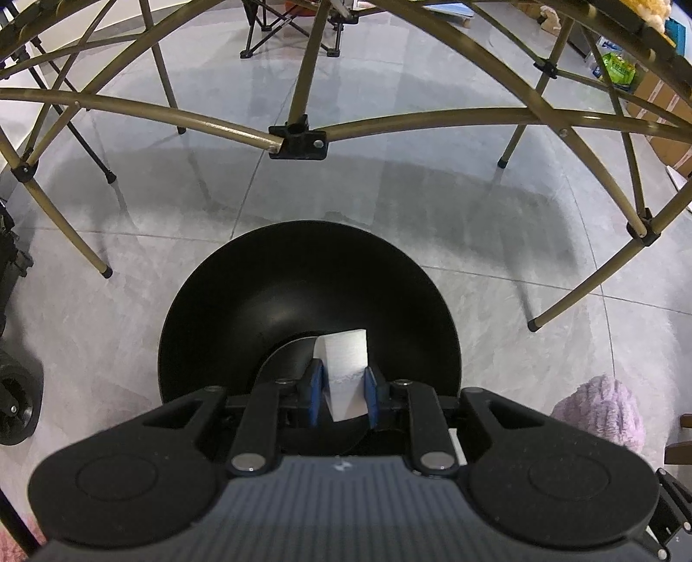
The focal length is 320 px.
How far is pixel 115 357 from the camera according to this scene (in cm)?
44.8

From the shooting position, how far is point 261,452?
0.062m

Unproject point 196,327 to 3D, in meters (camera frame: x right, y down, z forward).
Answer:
(-0.121, 0.031, 0.241)

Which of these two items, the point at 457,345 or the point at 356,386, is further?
the point at 457,345

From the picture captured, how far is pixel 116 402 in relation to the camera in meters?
0.415

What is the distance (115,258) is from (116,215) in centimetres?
12.1

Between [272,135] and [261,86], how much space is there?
0.741 metres

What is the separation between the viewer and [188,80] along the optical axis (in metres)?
0.811

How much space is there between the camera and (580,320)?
534mm

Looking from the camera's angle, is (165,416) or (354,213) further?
(354,213)

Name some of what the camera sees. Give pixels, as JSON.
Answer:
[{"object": "black trash bin", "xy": [242, 320]}]

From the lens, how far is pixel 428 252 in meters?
0.572

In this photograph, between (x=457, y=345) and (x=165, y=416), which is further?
(x=457, y=345)

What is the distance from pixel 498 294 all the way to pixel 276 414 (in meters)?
0.556

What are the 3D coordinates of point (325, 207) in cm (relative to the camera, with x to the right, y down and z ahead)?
(-3.8, -15.6, 60.0)

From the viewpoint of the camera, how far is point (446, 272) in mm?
556

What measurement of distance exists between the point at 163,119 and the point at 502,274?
0.583 meters

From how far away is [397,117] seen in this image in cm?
22.0
